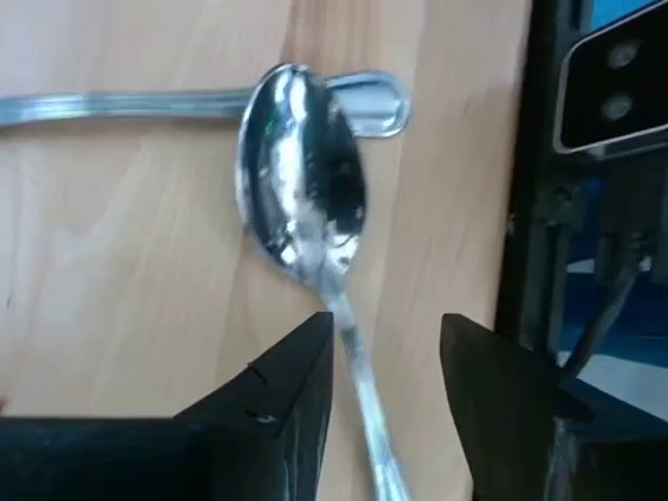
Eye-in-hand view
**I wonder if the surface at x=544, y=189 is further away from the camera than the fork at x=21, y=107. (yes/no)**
Yes.

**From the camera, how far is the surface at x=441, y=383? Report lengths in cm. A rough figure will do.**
Its depth is about 16 cm.

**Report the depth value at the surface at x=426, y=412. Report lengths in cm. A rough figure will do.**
15 cm from the camera.

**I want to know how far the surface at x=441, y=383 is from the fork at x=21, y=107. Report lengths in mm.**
Best guess: 150 mm.

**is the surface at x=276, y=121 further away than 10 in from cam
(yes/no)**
No.

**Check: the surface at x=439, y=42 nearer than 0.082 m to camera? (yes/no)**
No.

